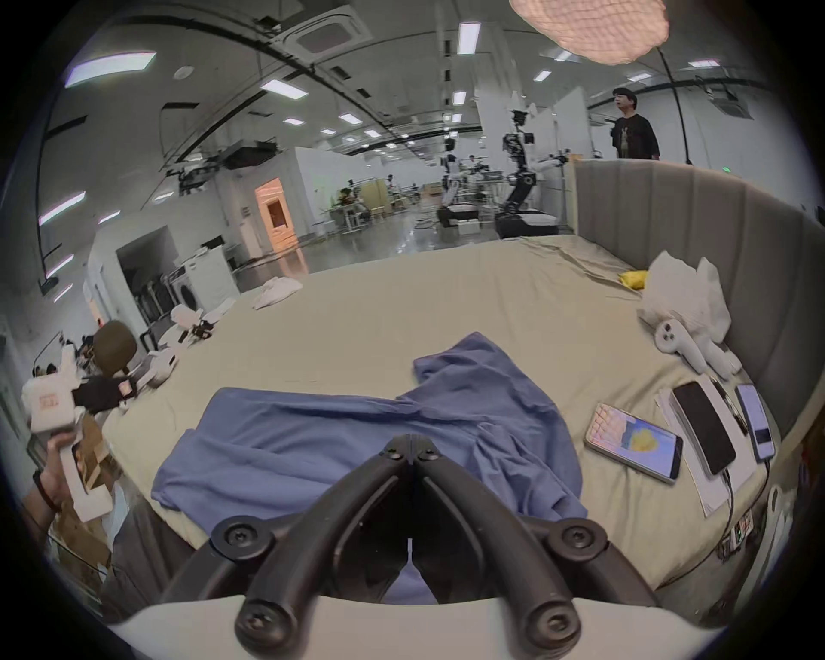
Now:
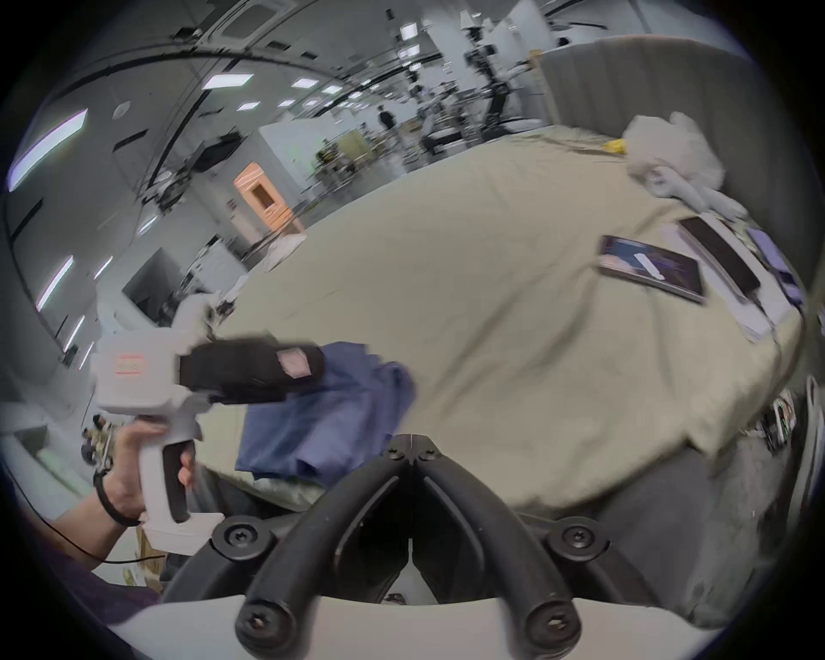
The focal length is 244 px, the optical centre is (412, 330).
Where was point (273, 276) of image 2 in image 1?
[260, 319]
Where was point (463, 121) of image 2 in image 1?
[482, 199]
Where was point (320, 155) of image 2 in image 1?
[342, 193]
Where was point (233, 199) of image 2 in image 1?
[248, 207]
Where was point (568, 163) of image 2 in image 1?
[581, 291]
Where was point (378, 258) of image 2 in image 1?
[371, 357]
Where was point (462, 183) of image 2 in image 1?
[472, 289]
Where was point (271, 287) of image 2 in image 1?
[255, 331]
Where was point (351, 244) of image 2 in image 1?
[346, 322]
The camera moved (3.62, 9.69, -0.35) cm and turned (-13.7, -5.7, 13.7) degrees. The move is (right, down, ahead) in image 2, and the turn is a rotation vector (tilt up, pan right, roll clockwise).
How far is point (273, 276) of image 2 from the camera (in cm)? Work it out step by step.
Same point in image 1: (260, 319)
Lens distortion: too large to triangulate
Depth ≈ 81.4 cm
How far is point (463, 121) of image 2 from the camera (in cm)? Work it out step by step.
Same point in image 1: (482, 199)
Lens distortion: too large to triangulate
Depth ≈ 333.4 cm
